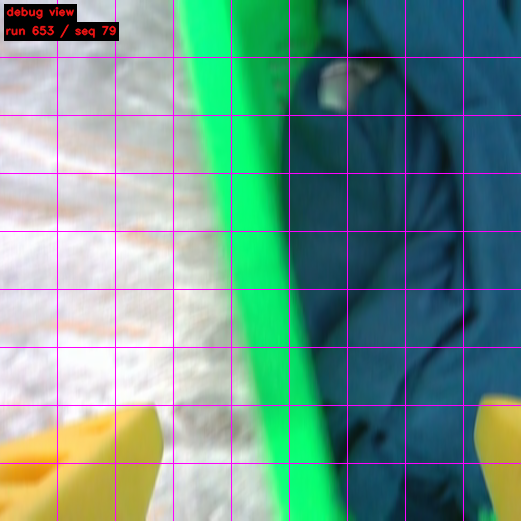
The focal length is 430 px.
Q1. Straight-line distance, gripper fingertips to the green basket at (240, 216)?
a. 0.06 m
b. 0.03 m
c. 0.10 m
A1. a

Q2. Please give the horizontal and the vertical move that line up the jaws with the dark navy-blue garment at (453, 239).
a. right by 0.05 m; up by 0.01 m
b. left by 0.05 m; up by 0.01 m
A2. a

